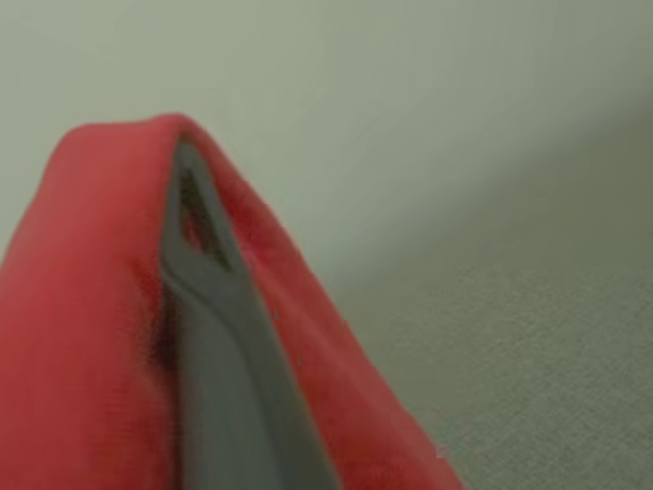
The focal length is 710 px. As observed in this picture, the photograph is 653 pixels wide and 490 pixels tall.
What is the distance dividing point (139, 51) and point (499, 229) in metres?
0.248

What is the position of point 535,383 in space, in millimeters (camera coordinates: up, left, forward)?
(-59, -89, 368)

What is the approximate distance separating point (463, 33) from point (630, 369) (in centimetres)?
31.6

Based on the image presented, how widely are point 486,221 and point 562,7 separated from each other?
25.0 cm

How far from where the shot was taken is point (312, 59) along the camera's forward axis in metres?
0.530

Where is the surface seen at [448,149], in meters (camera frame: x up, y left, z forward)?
(0.082, -0.099, 0.641)

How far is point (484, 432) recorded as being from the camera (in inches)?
13.71

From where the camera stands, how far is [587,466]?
32.8cm

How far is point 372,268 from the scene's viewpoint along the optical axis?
47.6 cm

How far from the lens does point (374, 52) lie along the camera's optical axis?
21.88 inches

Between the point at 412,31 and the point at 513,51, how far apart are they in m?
0.105

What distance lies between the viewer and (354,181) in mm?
604

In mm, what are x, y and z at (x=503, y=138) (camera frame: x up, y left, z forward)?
(94, -147, 667)

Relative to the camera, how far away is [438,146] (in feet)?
2.077

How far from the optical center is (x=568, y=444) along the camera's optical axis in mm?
338

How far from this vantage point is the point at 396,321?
0.420m
